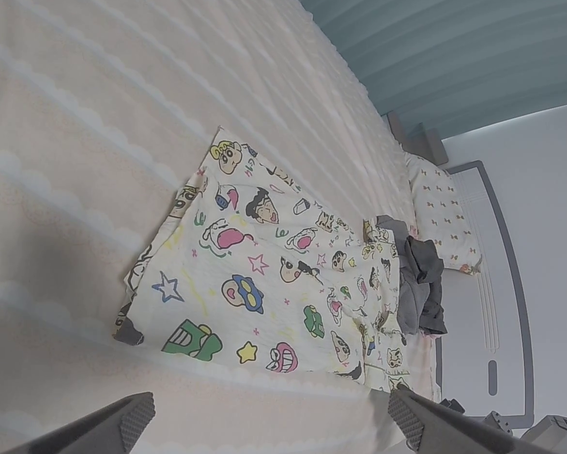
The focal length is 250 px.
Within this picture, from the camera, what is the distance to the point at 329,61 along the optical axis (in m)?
0.83

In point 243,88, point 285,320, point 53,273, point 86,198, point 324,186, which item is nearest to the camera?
point 53,273

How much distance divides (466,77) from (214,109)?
1.74 meters

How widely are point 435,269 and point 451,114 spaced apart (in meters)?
1.51

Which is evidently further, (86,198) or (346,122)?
(346,122)

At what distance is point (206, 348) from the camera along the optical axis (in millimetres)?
172

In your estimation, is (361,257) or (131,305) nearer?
(131,305)

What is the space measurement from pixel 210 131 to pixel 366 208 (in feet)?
1.47

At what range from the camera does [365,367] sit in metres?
0.38

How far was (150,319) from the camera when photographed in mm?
146

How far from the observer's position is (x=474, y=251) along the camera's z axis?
3.550 ft

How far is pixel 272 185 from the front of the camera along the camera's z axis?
0.35m

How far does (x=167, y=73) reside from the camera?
10.39 inches

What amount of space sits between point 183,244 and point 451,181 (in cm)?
162.7

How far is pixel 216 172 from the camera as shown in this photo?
0.28 meters

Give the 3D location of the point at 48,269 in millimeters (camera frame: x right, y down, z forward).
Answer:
(-160, 22, 128)

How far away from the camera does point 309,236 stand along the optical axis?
14.80 inches

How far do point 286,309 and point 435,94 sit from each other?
1.81 m

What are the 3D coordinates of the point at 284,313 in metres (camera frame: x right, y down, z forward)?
(0.002, 0.098, 0.276)

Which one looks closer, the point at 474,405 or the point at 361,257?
the point at 361,257

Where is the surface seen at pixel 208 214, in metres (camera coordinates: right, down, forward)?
(-0.070, -0.013, 0.232)

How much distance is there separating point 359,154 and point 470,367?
1046 millimetres

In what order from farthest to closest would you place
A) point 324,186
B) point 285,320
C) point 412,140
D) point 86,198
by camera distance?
point 412,140 → point 324,186 → point 285,320 → point 86,198
